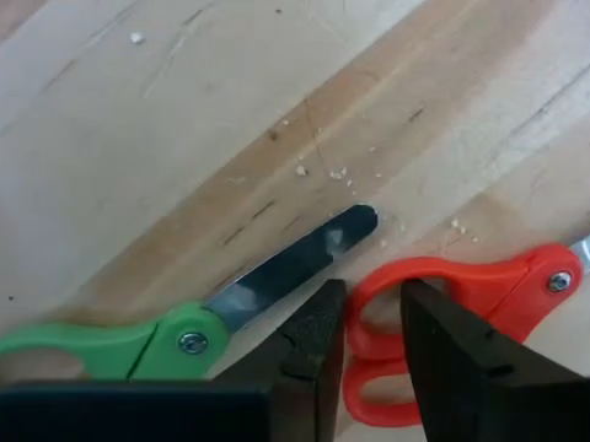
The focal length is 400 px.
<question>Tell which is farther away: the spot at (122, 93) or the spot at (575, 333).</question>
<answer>the spot at (575, 333)</answer>
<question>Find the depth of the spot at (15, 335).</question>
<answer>0.106 m</answer>
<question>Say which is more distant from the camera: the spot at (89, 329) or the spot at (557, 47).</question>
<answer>the spot at (89, 329)</answer>
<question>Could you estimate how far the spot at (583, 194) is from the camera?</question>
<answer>0.099 m</answer>
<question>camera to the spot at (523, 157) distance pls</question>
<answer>0.094 m</answer>
